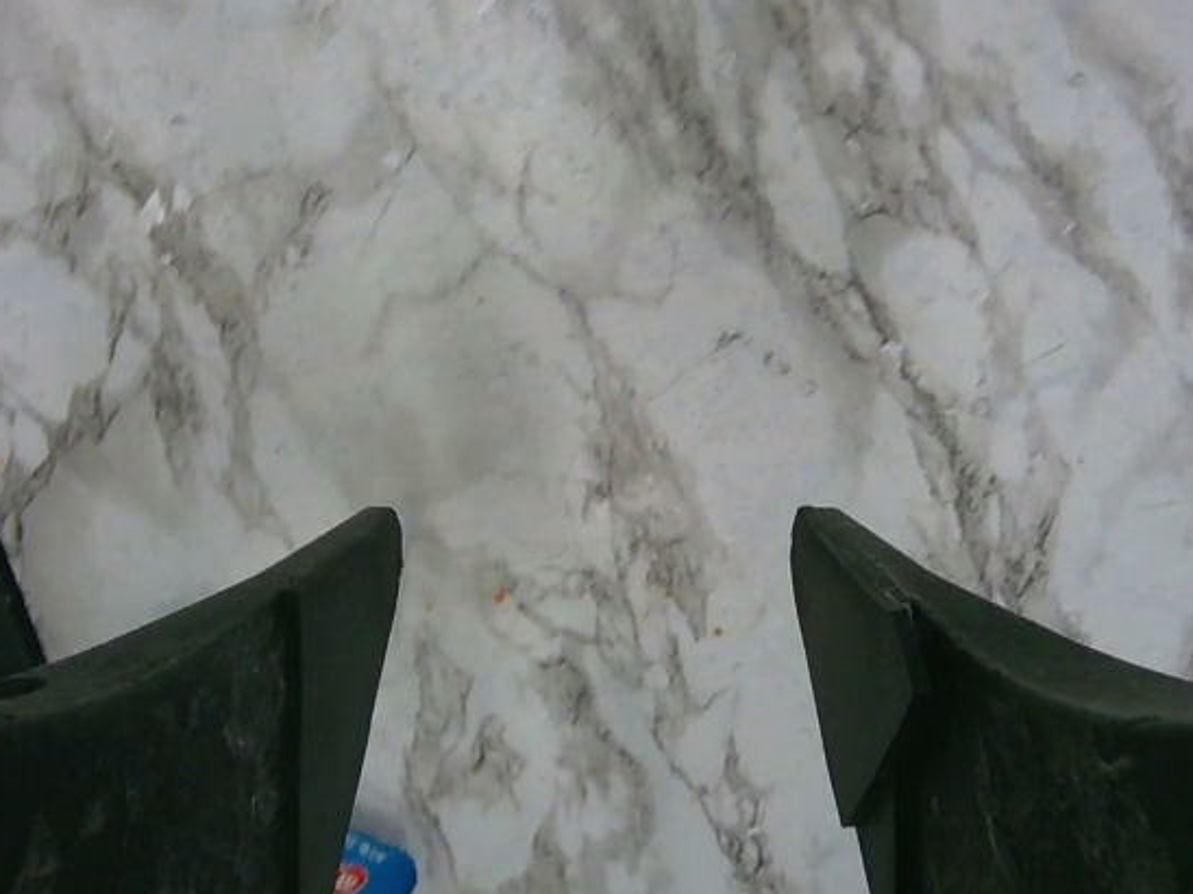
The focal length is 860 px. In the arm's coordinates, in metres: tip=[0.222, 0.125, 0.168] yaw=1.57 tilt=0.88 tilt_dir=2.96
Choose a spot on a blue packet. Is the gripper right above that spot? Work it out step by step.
Blue packet: at (377, 877)
Where the gripper would land: (515, 460)
Gap right in the picture ~ -0.048 m
Gap up in the picture ~ -0.133 m
Picture right, in the arm's axes = (cos(yaw), sin(yaw)) = (cos(1.57), sin(1.57)) = (0.001, 1.000)
Picture up, in the arm's axes = (-sin(yaw), cos(yaw)) = (-1.000, 0.001)
Move = gap right * picture right + gap up * picture up = -0.048 * (0.001, 1.000) + (-0.133) * (-1.000, 0.001) = (0.133, -0.048) m
Goal = tip + move = (0.222, 0.125) + (0.133, -0.048) = (0.355, 0.077) m
Length of the move = sqrt(0.133**2 + (-0.048)**2) = 0.141 m
Lined up (within 0.02 m)? 0.141 >= 0.02, so no
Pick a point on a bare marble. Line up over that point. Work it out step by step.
Bare marble: at (584, 227)
Where the gripper would land: (515, 460)
Gap right in the picture ~ 0.025 m
Gap up in the picture ~ 0.082 m
Picture right, in the arm's axes = (cos(yaw), sin(yaw)) = (cos(1.57), sin(1.57)) = (0.001, 1.000)
Picture up, in the arm's axes = (-sin(yaw), cos(yaw)) = (-1.000, 0.001)
Move = gap right * picture right + gap up * picture up = 0.025 * (0.001, 1.000) + 0.082 * (-1.000, 0.001) = (-0.082, 0.025) m
Goal = tip + move = (0.222, 0.125) + (-0.082, 0.025) = (0.140, 0.150) m
Length of the move = sqrt((-0.082)**2 + 0.025**2) = 0.086 m
Lined up already (within 0.02 m)? 0.086 >= 0.02, so no
